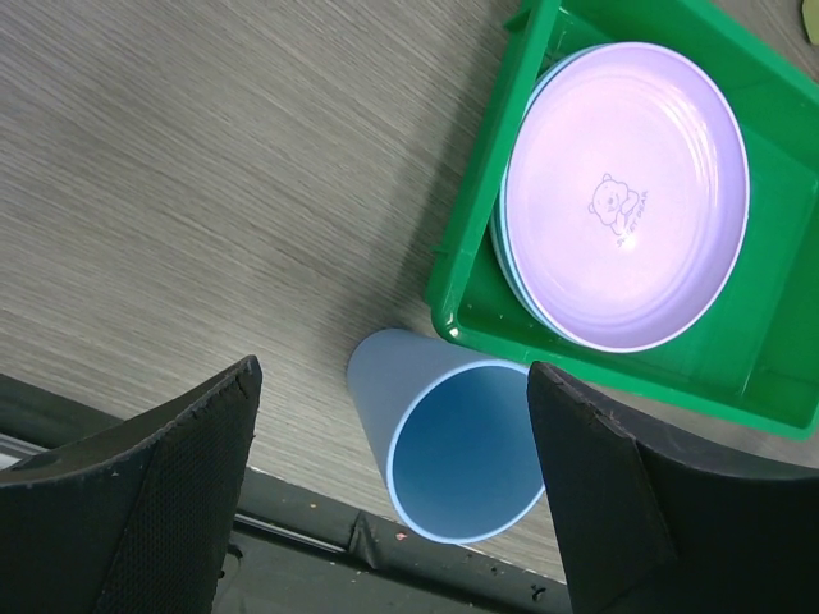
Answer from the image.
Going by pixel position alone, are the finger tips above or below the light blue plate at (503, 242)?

below

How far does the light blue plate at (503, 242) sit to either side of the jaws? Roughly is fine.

6 cm to the right

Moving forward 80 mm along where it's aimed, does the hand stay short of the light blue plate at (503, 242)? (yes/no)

yes

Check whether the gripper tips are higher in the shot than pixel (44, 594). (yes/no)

yes

